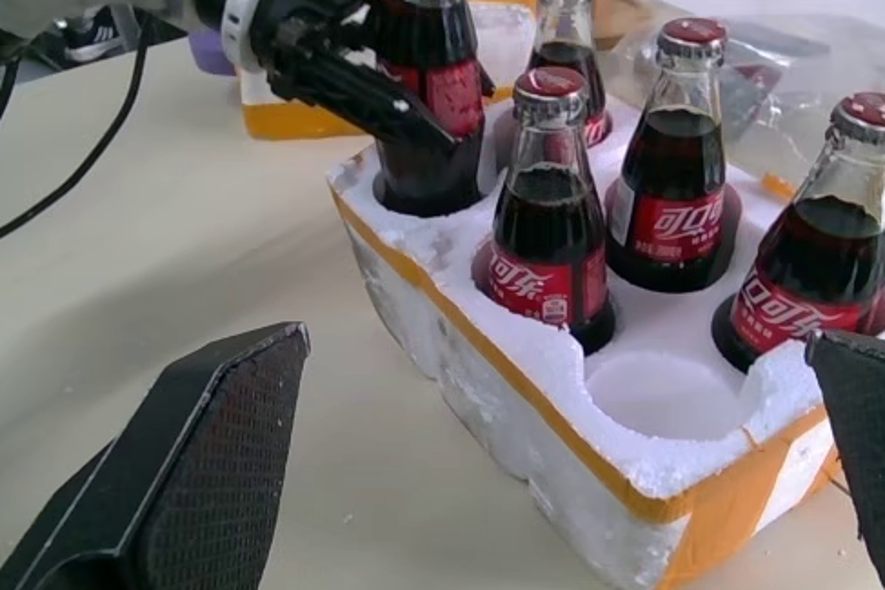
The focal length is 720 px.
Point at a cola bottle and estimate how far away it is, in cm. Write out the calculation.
Pixel: (671, 226)
Opposite edges: (668, 291), (684, 18)
Apparent size = √((684 − 668)² + (291 − 18)²) = 273 px
True size ≈ 11.9 cm
Depth = focal length × true size ÷ apparent size = 720 × 11.9 ÷ 273 = 31.4 cm
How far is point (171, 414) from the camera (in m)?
0.071
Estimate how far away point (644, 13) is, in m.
0.728
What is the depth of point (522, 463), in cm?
32.1
